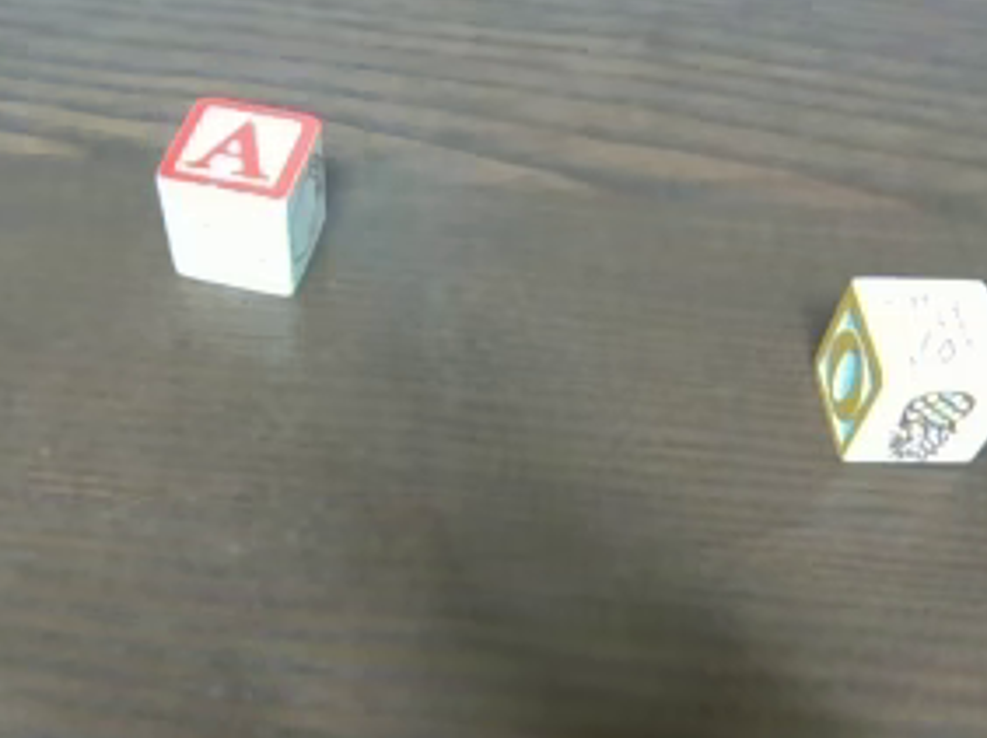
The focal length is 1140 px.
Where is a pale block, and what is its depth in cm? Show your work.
Location: (922, 379)
Edge pixels: (916, 459), (924, 281)
Span in the image = √((924 − 916)² + (459 − 281)²) = 178 px
Physical span ≈ 3.8 cm
Depth = focal length × physical span / span in the image = 1140 × 3.8 / 178 = 24.3 cm
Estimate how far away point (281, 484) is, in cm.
24.0
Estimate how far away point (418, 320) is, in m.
0.269
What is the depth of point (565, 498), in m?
0.243
